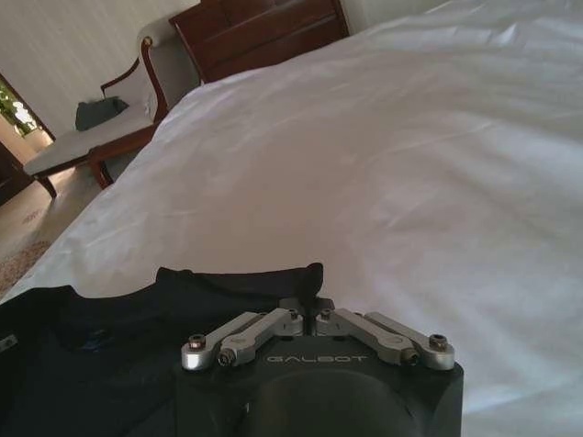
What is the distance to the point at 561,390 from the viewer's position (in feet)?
0.757

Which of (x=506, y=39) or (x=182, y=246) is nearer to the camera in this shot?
(x=182, y=246)

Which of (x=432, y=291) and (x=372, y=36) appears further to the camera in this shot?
(x=372, y=36)

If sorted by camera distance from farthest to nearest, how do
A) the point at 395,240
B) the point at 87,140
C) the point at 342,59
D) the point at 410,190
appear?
1. the point at 87,140
2. the point at 342,59
3. the point at 410,190
4. the point at 395,240

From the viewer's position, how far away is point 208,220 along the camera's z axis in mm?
556

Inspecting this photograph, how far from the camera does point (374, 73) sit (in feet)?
2.551

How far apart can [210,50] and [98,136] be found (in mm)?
1173

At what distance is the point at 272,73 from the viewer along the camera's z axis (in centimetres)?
109.9

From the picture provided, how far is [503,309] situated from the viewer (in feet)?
0.925

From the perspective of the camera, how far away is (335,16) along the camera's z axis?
239.1 centimetres

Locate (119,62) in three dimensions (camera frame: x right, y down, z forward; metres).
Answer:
(-1.542, -1.399, 3.200)

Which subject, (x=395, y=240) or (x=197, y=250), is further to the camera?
(x=197, y=250)

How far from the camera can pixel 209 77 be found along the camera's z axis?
2.713 m

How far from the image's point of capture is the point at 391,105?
0.610m

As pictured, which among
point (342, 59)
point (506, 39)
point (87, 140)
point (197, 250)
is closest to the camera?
point (197, 250)

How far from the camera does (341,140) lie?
0.588 m

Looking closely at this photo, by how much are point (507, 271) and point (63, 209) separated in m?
3.437

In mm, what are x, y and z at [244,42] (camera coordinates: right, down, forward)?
(-332, -1249, 2550)

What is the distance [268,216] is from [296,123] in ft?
0.939

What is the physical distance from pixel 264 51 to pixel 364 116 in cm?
221.9

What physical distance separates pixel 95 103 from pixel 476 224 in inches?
141.39

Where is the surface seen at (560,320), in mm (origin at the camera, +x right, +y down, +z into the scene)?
(195, 74, 260)

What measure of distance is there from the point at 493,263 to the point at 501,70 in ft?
1.300
